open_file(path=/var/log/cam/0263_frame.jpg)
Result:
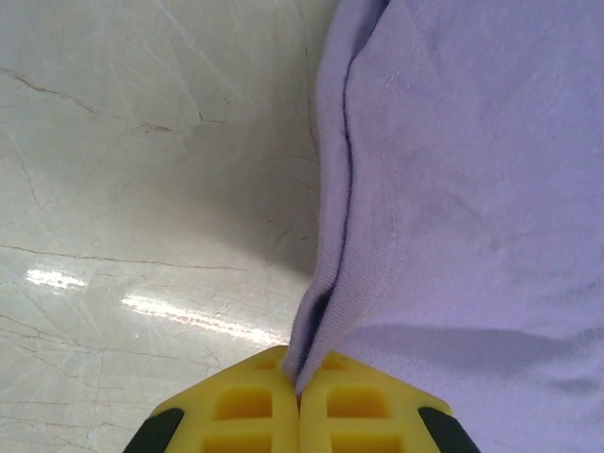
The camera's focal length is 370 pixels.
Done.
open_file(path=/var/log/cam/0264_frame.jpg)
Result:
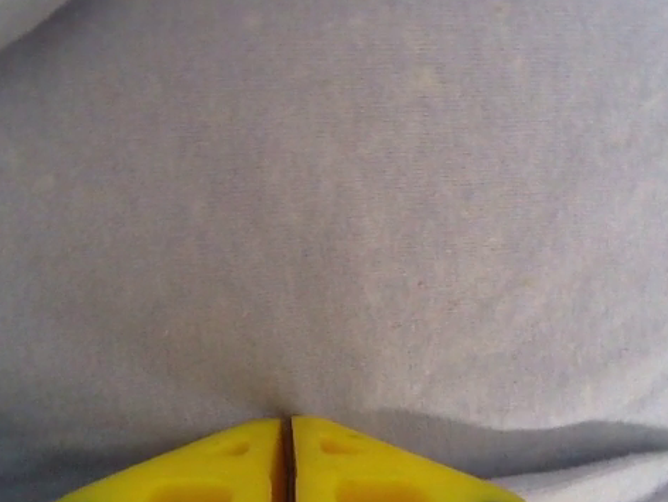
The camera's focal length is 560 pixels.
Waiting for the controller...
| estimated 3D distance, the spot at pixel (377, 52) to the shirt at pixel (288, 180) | 0.8 inches |
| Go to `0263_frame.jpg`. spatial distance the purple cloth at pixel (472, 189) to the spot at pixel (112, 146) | 5.6 inches |
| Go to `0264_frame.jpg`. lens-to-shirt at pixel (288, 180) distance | 3.1 inches |
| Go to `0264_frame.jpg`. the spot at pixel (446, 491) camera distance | 2.7 inches |
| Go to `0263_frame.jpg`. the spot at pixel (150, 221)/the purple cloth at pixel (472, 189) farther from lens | the purple cloth at pixel (472, 189) |
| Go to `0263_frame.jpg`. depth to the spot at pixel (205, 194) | 5.3 inches |
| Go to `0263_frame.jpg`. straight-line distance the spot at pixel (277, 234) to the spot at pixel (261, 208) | 0.5 inches |
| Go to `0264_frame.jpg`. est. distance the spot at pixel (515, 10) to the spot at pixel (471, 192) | 1.0 inches |
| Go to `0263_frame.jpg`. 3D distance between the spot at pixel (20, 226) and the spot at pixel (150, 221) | 1.6 inches |
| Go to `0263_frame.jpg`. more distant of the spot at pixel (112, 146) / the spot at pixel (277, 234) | the spot at pixel (277, 234) |
